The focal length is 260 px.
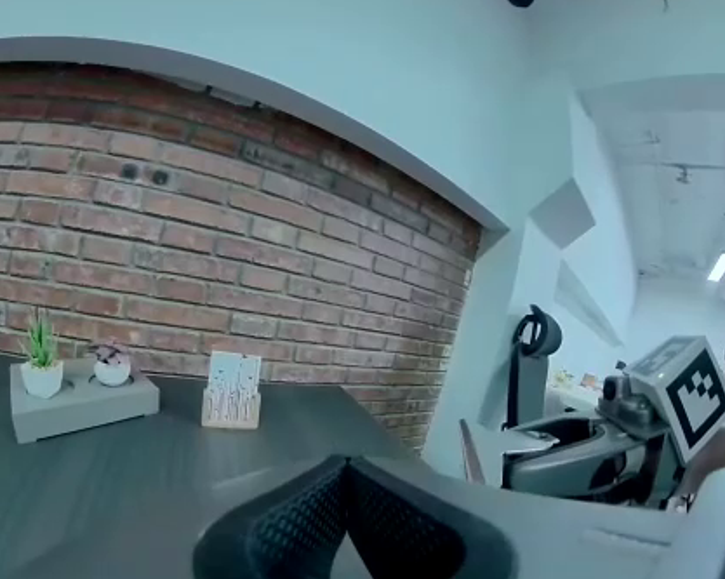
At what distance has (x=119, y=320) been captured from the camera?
0.438m

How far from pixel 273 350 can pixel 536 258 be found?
3.263ft

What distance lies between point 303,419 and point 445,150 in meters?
0.787

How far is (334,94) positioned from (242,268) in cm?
43.8

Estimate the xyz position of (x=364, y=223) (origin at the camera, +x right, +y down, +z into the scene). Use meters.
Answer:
(0.006, -0.187, 0.747)

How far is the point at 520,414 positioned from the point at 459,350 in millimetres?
353

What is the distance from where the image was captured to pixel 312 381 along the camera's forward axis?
702mm

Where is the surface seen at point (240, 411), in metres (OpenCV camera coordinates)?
(-0.219, 0.214, 0.408)

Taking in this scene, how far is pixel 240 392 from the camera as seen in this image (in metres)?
0.416

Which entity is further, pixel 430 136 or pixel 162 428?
pixel 430 136

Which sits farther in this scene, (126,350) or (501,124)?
(501,124)

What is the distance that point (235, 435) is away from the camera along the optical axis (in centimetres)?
37.1

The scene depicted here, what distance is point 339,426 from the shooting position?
500 mm

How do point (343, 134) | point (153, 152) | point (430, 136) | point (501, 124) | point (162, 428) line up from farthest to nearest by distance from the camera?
point (501, 124) → point (430, 136) → point (343, 134) → point (153, 152) → point (162, 428)

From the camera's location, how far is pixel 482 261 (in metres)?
1.002

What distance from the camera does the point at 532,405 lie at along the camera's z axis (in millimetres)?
793

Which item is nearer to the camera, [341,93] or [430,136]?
[341,93]

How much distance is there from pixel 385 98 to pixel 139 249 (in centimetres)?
65.2

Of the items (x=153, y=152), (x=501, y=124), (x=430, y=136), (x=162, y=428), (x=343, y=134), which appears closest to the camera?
(x=162, y=428)

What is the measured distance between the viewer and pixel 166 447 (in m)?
0.281

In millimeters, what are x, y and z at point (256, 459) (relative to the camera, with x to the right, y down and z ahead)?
(-161, 255, 327)

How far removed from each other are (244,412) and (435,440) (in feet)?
2.846

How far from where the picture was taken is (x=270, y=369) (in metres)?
0.635
